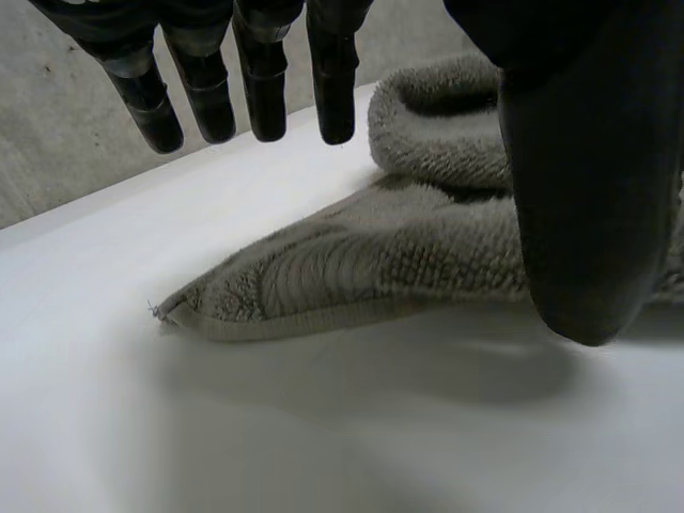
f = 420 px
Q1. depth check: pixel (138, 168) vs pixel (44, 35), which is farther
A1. Pixel (138, 168)

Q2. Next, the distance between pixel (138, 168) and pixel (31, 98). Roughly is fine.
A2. 14 centimetres

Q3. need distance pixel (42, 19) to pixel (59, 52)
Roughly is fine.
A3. 4 centimetres

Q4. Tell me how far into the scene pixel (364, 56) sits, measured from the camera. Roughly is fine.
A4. 87 centimetres

